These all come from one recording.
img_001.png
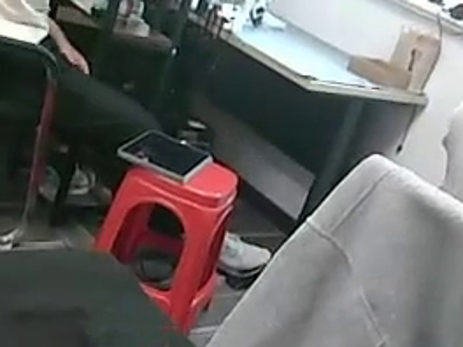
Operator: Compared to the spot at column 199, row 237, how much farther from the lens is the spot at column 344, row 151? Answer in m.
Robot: About 0.79 m.
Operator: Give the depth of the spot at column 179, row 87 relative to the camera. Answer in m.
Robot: About 2.72 m.
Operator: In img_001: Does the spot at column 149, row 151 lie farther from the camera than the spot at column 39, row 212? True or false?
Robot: False.
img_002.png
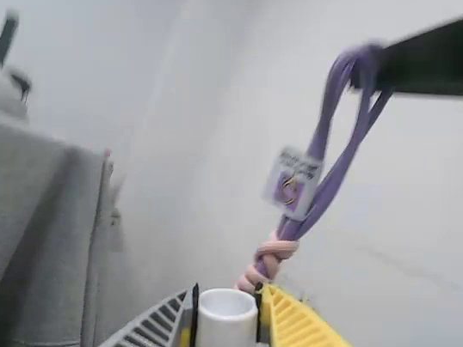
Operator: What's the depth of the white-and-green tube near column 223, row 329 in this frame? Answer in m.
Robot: About 0.14 m.
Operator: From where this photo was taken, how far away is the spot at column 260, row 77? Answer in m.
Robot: About 1.44 m.
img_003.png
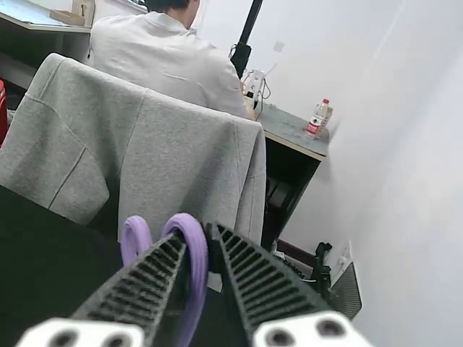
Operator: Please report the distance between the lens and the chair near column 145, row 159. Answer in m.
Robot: About 0.68 m.
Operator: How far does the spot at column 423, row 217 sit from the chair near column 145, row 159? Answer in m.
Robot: About 0.91 m.
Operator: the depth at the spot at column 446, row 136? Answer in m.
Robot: About 1.13 m.
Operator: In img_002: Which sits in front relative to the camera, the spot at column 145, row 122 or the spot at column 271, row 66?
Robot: The spot at column 271, row 66.
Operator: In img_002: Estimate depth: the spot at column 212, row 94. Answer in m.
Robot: About 1.68 m.
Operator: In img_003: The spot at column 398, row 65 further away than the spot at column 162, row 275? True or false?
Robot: True.
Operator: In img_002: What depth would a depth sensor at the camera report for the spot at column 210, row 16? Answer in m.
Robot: About 1.80 m.
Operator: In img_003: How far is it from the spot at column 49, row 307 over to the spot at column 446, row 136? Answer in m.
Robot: About 1.24 m.
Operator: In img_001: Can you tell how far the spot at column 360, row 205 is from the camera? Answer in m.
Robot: About 0.77 m.
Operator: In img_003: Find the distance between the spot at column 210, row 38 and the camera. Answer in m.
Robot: About 1.96 m.
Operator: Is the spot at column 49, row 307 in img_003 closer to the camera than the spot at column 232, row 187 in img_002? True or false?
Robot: True.
